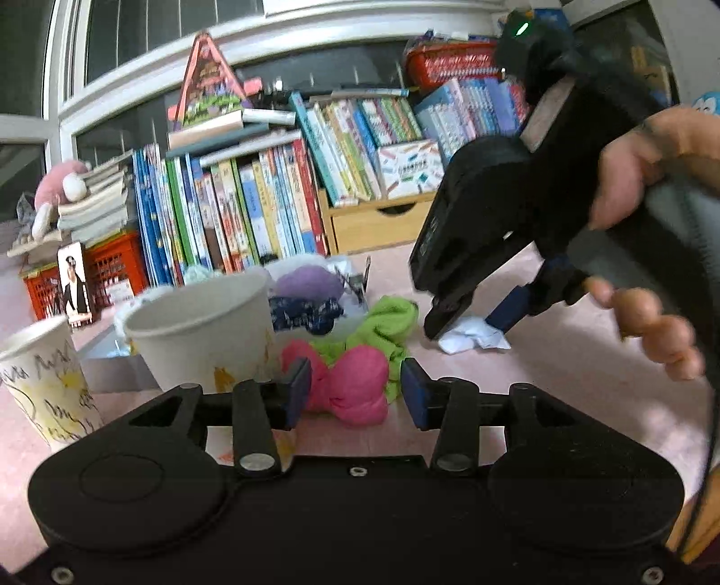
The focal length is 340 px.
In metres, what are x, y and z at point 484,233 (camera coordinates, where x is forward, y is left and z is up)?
(0.135, -0.054, 0.021)

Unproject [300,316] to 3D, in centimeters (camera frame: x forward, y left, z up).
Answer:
(26.2, 4.5, -2.6)

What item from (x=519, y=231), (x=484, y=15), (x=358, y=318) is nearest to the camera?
(x=519, y=231)

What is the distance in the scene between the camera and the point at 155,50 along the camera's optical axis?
0.606 m

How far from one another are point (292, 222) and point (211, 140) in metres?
0.229

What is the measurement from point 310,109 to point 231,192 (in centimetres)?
22.2

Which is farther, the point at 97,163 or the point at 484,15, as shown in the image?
the point at 97,163

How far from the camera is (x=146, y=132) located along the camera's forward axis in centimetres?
75.7

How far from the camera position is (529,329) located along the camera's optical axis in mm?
229

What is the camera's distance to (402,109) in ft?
2.004

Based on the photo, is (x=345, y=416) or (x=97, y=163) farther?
(x=97, y=163)

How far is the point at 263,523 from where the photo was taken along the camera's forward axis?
0.141ft

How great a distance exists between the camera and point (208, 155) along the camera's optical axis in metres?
0.559

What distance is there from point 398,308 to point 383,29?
0.785 metres

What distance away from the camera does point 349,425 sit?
171mm

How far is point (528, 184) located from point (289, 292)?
240 millimetres

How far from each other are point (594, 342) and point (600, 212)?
0.483 feet

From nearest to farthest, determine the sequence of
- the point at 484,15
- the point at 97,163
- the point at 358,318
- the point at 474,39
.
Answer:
the point at 358,318
the point at 474,39
the point at 484,15
the point at 97,163

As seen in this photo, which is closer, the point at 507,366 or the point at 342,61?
the point at 507,366

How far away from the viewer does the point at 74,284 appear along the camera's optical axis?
0.472 metres

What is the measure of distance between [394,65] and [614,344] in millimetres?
882

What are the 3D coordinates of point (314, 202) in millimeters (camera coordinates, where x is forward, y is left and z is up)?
(585, 77, 143)

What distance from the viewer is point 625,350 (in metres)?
0.167
